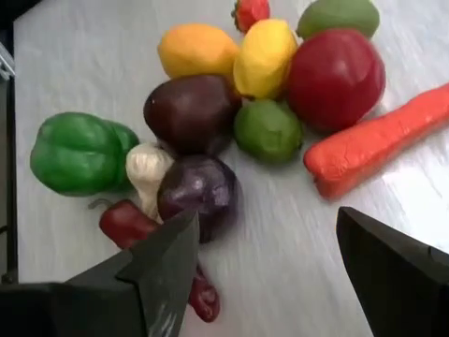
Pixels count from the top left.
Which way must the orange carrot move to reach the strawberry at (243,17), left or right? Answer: left
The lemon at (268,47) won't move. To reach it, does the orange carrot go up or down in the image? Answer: up
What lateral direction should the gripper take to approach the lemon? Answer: right
